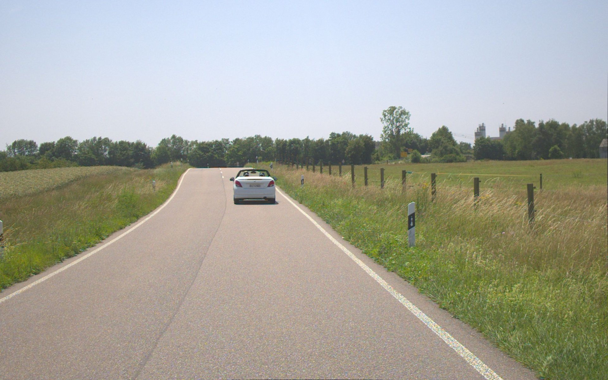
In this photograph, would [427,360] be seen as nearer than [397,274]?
Yes

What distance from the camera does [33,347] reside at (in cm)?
1019

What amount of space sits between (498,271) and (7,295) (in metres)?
6.89

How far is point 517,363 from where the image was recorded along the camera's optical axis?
28.8 ft

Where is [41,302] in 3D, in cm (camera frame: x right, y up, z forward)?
(-342, -152, 1423)

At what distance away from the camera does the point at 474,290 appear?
40.0ft

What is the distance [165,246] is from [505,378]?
53.2ft

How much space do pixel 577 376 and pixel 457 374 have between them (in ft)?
3.29

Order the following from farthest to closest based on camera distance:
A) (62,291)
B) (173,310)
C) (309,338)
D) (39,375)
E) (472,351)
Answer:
(62,291)
(173,310)
(309,338)
(472,351)
(39,375)

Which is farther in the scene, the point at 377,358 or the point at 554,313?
the point at 554,313

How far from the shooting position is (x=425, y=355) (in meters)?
9.16

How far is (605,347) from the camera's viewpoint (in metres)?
8.20

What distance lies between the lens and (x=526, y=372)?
27.5 ft

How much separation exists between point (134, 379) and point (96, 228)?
19442 mm

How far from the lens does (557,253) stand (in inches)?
611

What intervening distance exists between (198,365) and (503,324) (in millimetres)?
3031

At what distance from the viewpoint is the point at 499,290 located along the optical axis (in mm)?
12049

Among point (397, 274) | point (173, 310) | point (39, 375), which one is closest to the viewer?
point (39, 375)

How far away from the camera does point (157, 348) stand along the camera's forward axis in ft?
31.7

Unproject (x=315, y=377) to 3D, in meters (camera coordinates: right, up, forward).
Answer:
(0.10, -1.44, 8.20)

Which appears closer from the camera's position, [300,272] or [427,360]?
[427,360]

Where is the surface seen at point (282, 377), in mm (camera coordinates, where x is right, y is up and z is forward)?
(-146, -1427, 8128)

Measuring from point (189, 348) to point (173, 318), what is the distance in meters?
2.08
